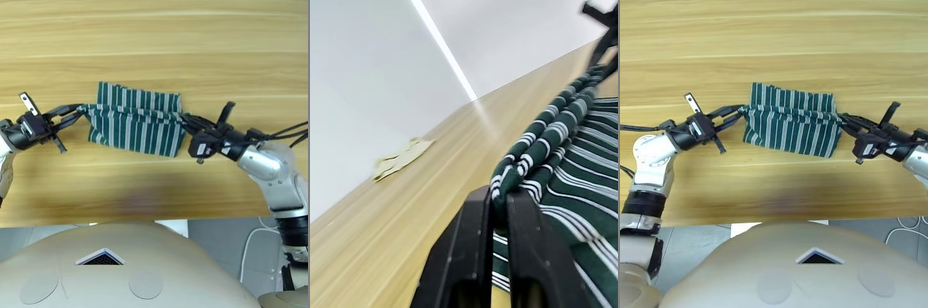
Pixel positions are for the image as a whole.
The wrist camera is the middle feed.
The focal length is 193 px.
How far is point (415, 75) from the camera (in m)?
0.83
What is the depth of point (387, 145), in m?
0.73
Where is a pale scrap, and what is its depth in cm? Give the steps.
Position in the image: (404, 158)
Opposite edges: (373, 175), (428, 140)
Apparent size = sqrt((428 - 373)^2 + (175 - 140)^2) = 65 px
Real size ≈ 21.9 cm
Distance = focal length * real size / apparent size = 193 * 21.9 / 65 = 65.0 cm
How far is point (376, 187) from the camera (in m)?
0.56
